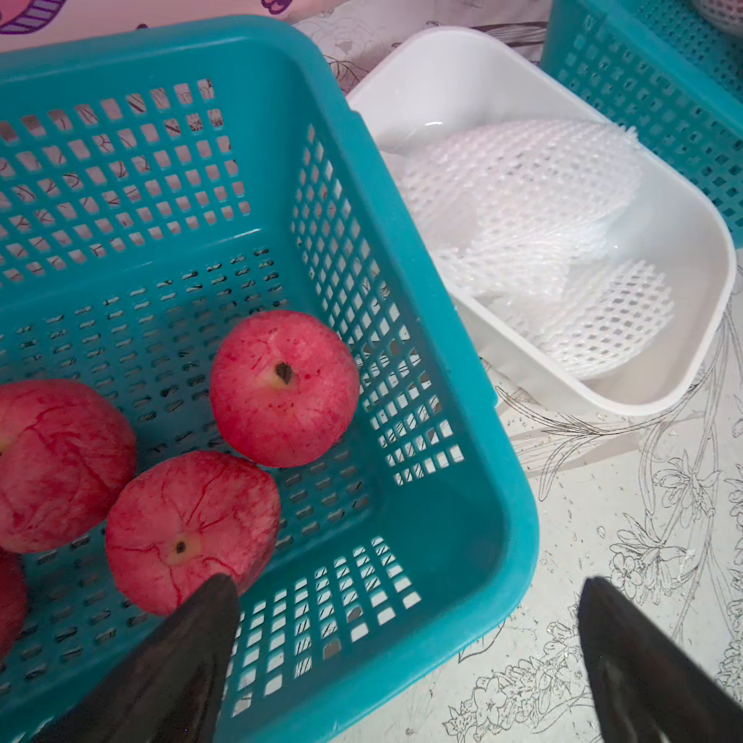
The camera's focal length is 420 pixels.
1. Which way should I slide the picture under the crop box to centre the bare red apple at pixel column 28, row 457, left or right?
right
2. To tow the bare red apple further from the centre of the photo, which side of it should the rope be tied to, left or right?
left
